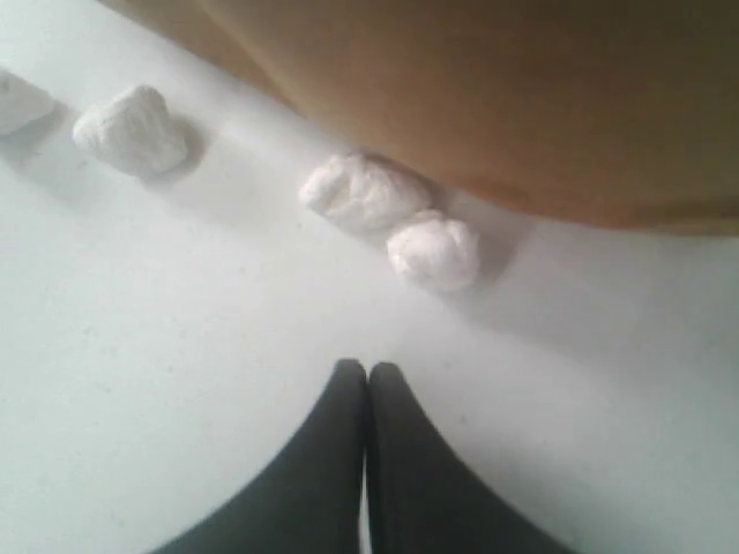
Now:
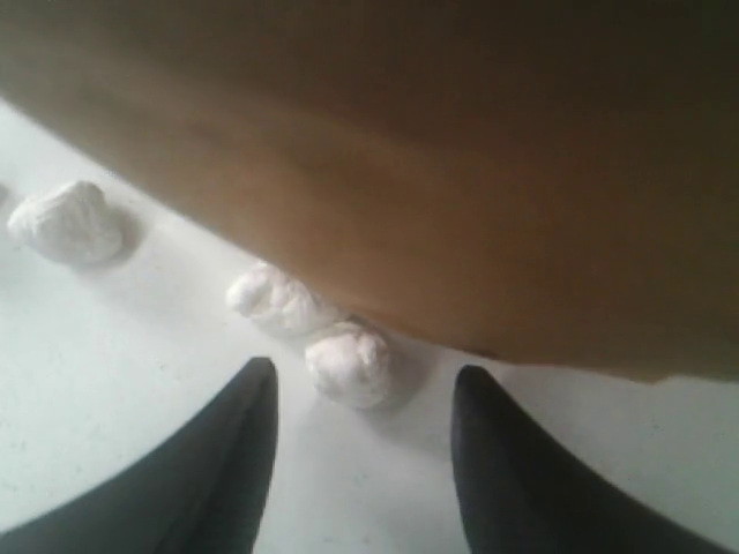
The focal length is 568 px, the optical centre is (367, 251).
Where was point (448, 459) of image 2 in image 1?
[541, 340]
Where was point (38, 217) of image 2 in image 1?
[104, 122]
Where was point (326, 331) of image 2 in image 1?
[407, 222]
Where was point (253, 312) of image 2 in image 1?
[330, 207]
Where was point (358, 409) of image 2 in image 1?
[444, 292]
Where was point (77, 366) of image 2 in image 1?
[158, 275]
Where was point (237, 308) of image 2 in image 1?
[312, 207]
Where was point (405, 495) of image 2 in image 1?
[500, 377]
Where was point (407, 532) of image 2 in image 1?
[504, 412]
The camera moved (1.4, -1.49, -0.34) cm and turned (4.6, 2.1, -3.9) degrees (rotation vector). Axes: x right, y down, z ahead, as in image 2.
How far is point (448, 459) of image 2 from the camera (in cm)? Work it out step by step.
Same point in image 1: (541, 340)
Lens distortion: small
Without the rotation = (541, 340) rotated by (-4.6, -2.1, 3.9) degrees = (513, 397)
Shift in x = 513 - 448 = 65 px
Pixels from centre = 513 - 367 = 146 px
Depth = (focal length * move right - pixels from centre * move ahead) / shift = (568 * 1.4 - 146 * (-0.34)) / 65 = (795.2 - (-49.64)) / 65 = 844.84 / 65 = 13.0 cm
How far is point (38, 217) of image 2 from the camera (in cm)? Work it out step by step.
Same point in image 1: (104, 122)
Lens distortion: small
Without the rotation = (104, 122) rotated by (-4.6, -2.1, 3.9) degrees = (91, 149)
Shift in y = 149 - 217 = -68 px
Pixels from centre = 149 - 251 = -102 px
Depth = (focal length * move down - pixels from centre * move ahead) / shift = (568 * (-1.49) - (-102) * (-0.34)) / (-68) = (-846.32 - 34.68) / (-68) = -881 / (-68) = 13.0 cm
